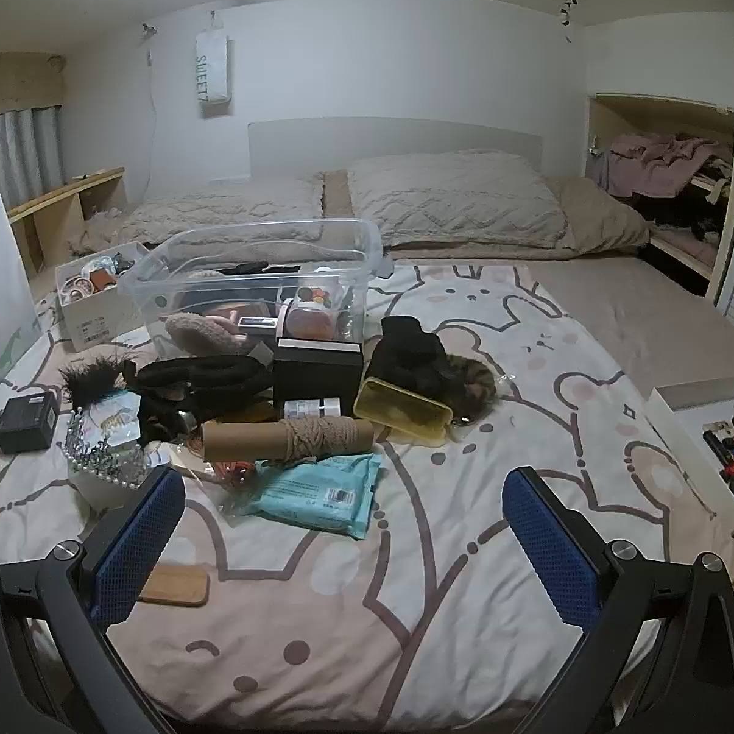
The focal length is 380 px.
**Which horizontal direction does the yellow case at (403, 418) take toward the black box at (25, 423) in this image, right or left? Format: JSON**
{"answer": "left"}

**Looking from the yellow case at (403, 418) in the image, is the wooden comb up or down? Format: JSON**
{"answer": "down"}

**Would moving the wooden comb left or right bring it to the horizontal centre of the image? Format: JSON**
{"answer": "right"}

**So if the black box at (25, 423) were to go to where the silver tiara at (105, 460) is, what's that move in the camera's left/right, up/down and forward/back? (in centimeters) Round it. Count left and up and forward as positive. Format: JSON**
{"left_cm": -22, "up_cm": -2, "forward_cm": -7}

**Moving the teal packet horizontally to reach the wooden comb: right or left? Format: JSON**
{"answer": "left"}

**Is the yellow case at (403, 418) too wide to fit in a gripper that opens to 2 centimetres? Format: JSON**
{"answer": true}

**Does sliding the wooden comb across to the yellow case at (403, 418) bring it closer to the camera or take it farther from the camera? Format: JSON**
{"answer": "farther"}

